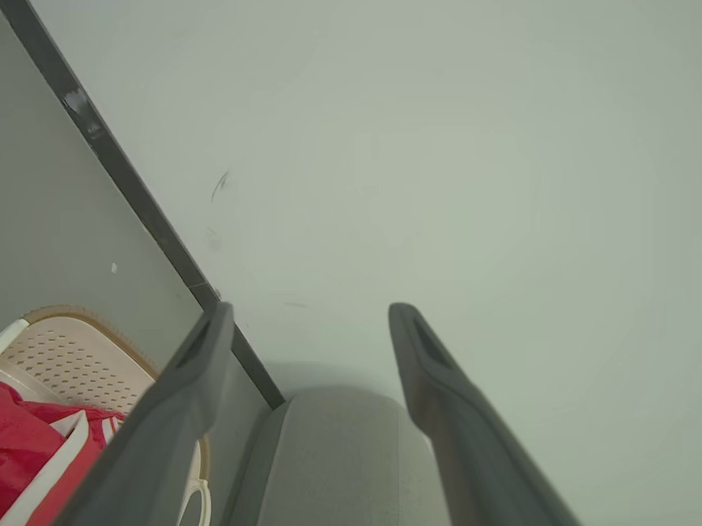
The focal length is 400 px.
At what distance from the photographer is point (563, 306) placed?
650 mm

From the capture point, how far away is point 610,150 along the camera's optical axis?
20.39 inches

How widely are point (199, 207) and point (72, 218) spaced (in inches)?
7.29

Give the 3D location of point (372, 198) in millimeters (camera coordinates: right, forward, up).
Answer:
(33, 591, 96)

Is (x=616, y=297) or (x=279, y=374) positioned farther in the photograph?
(x=279, y=374)

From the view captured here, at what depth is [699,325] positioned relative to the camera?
640 mm

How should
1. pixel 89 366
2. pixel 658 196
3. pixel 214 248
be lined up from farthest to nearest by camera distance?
pixel 214 248, pixel 658 196, pixel 89 366

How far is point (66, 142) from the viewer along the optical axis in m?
0.53

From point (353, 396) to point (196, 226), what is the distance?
41.6cm

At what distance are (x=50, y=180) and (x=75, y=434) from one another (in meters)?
0.34

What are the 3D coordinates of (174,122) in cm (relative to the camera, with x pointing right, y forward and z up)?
(-26.1, 56.3, 20.9)

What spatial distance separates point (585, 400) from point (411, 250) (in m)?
0.45

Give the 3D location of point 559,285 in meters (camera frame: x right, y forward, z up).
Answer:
(0.319, 0.631, -0.034)

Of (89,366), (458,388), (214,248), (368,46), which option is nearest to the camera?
(458,388)

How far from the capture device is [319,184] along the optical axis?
58.8 centimetres

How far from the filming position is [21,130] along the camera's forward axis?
47.1cm

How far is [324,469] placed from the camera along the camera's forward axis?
619 millimetres

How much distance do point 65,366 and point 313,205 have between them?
0.38m

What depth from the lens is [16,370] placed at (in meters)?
0.39

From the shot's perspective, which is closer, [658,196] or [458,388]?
[458,388]

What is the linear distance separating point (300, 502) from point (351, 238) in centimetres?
40.7

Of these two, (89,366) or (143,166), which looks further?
(143,166)

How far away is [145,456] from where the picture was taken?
6.6 centimetres
